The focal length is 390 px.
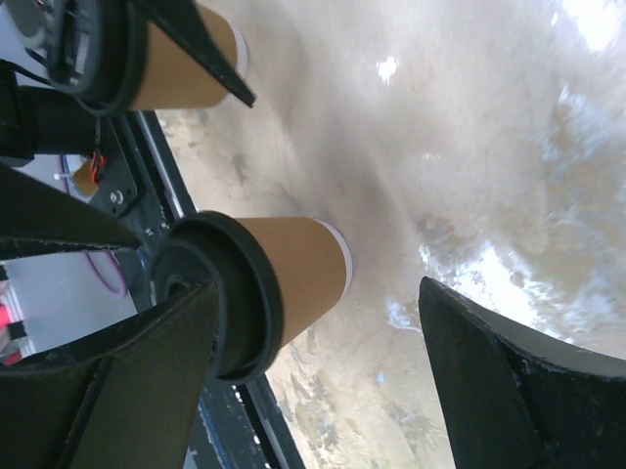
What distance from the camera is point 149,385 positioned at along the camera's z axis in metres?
0.09

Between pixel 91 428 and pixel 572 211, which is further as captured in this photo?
pixel 572 211

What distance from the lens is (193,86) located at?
235mm

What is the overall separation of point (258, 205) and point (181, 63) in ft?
0.36

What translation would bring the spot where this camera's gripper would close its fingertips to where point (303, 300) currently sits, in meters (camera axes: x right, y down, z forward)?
(-0.007, 0.013, 0.046)

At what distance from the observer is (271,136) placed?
0.893ft

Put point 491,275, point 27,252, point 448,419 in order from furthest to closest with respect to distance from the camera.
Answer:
1. point 491,275
2. point 27,252
3. point 448,419

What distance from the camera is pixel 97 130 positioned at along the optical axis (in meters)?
0.38

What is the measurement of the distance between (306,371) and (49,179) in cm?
42.7

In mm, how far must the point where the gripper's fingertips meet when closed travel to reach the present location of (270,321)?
33

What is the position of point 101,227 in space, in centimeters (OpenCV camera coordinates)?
(-9.7, -0.6, 16.9)

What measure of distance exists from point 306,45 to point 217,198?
140 millimetres

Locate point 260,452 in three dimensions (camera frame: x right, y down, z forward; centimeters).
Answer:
(-5.3, 18.6, 33.5)

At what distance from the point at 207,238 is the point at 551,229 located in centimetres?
16.0

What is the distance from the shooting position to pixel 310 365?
28.7cm

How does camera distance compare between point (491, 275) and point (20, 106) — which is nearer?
point (491, 275)

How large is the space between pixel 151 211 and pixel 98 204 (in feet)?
0.31

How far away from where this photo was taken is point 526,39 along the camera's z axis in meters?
0.17

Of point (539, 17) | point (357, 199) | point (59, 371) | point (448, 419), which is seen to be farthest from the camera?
point (357, 199)

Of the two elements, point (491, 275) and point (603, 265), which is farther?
point (491, 275)

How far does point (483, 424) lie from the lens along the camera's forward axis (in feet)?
0.29

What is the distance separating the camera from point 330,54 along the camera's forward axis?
0.23 meters

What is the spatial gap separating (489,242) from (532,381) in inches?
5.45

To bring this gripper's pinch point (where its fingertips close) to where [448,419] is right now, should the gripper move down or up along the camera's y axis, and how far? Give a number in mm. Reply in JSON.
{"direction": "down", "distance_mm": 36}

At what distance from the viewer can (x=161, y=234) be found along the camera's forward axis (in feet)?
1.21

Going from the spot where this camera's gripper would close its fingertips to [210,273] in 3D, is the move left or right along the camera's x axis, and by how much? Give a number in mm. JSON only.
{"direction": "left", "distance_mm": 47}

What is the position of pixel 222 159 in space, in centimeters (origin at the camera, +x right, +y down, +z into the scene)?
(-7.8, -6.4, 30.7)
